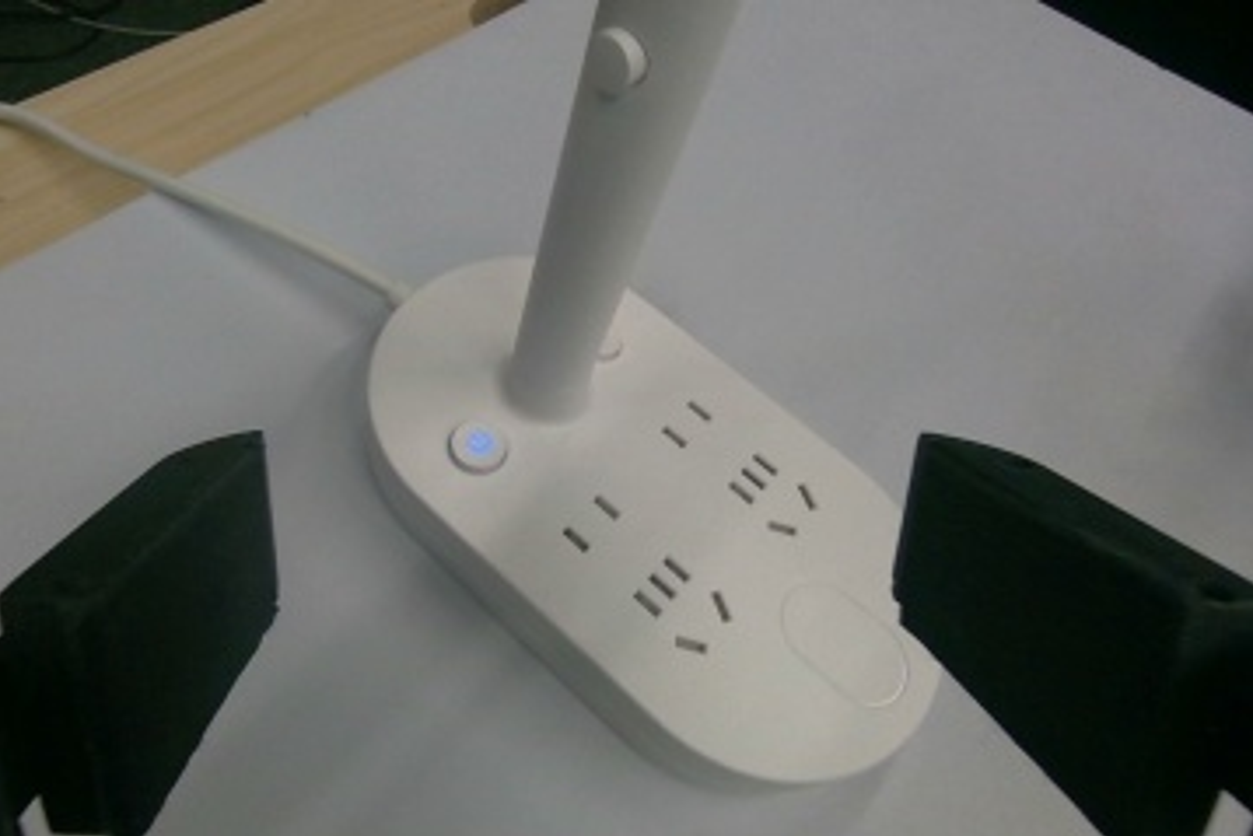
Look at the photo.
Q: In the photo, is the small round button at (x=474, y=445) right or left of the power strip?
A. left B. right
A: A
Q: Does the power strip come in wider than 5 centimetres?
A. No B. Yes
A: B
